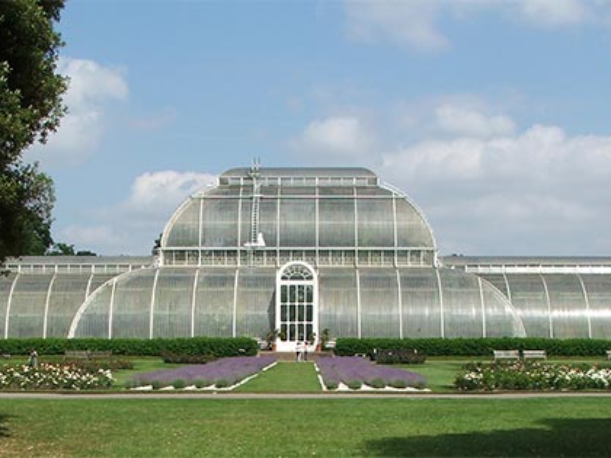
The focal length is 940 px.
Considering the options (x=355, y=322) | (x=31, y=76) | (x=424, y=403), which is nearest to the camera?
(x=31, y=76)

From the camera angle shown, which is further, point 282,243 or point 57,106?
point 282,243

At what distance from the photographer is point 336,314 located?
71.1 meters

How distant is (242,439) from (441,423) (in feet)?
17.8

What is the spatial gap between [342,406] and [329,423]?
5.43 metres

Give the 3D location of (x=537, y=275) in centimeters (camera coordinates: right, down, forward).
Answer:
(1885, 378, 7641)

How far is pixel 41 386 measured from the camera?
35077mm

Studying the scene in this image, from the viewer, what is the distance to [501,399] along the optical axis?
100ft

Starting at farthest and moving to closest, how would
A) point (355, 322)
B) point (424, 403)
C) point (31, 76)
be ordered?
point (355, 322)
point (424, 403)
point (31, 76)

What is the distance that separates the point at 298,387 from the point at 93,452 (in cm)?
1923

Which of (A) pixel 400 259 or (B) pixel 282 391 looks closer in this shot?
(B) pixel 282 391

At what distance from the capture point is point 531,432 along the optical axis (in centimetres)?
2020

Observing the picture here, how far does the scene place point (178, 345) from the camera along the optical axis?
6510cm

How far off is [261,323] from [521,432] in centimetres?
5158

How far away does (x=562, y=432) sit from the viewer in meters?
20.0

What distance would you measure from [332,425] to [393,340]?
44.2 meters

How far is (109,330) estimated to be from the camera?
230 feet

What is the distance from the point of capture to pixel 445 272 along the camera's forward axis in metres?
74.8

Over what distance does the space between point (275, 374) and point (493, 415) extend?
22.8 meters

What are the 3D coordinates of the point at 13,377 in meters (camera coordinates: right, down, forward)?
(-10.89, 5.54, 35.21)

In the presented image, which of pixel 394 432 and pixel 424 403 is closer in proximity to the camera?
pixel 394 432

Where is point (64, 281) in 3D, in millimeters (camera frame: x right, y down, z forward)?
(-18944, 4122, 74214)

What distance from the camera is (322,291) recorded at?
238 ft
